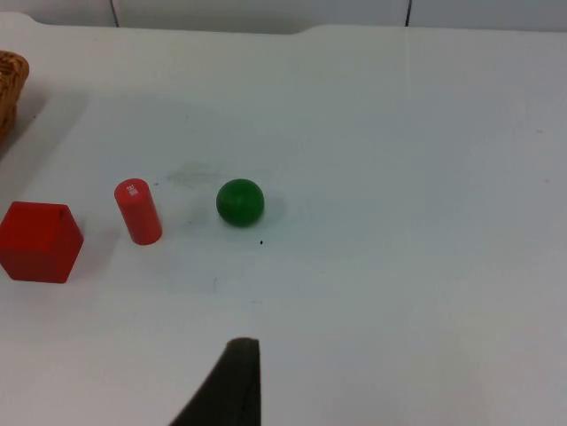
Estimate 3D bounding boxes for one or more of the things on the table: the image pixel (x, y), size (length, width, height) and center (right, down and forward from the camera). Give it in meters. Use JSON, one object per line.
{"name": "red cylinder", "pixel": [133, 197], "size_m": [0.028, 0.022, 0.062], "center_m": [-0.126, 0.002, 0.480]}
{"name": "green ball", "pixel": [240, 202], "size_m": [0.041, 0.030, 0.037], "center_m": [-0.039, -0.005, 0.500]}

